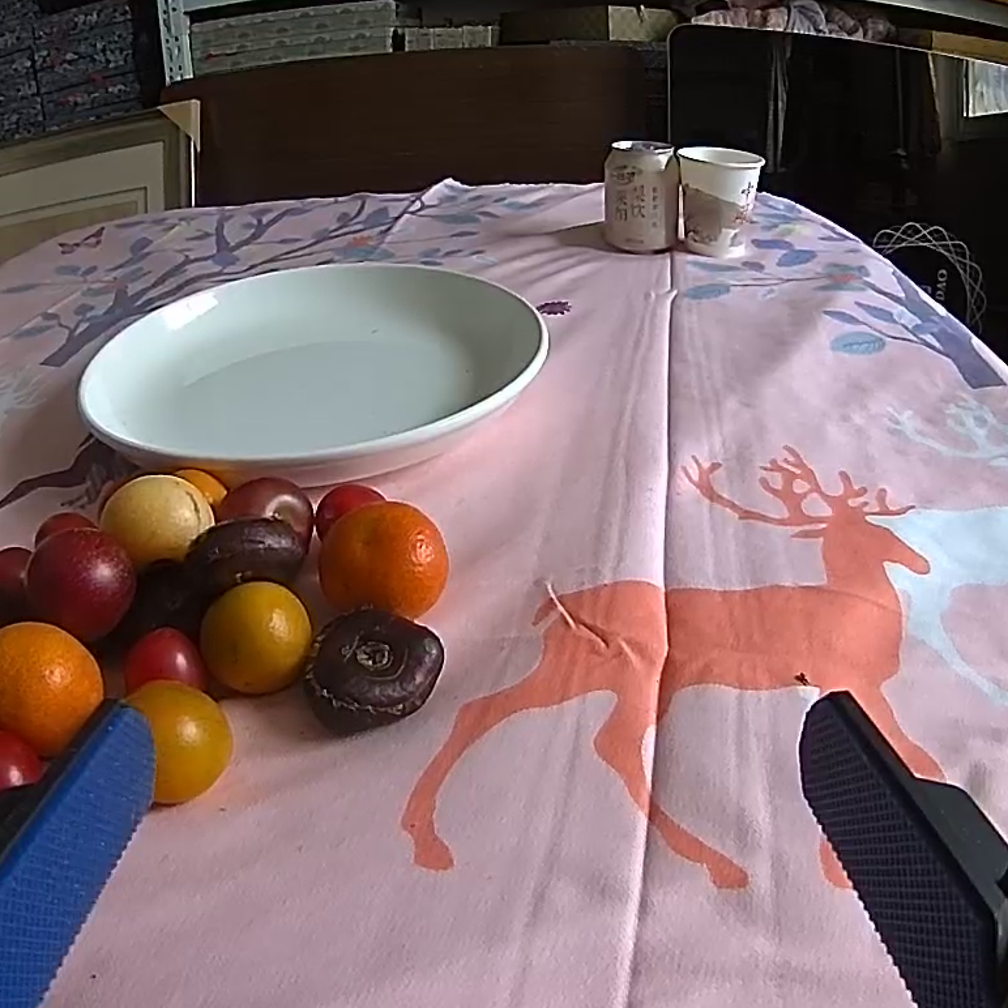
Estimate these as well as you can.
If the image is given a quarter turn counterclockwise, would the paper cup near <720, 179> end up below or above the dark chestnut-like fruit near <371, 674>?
Above.
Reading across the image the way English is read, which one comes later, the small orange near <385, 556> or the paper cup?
The paper cup.
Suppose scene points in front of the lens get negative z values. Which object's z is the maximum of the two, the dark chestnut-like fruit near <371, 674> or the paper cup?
The dark chestnut-like fruit.
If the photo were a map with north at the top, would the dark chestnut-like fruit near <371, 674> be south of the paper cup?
Yes.
